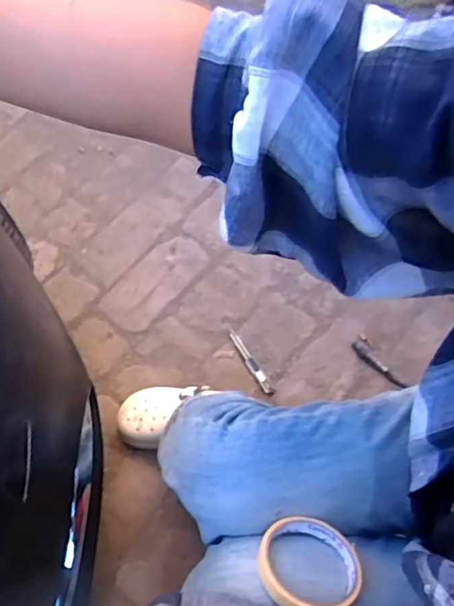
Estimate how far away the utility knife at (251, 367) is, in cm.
101.6
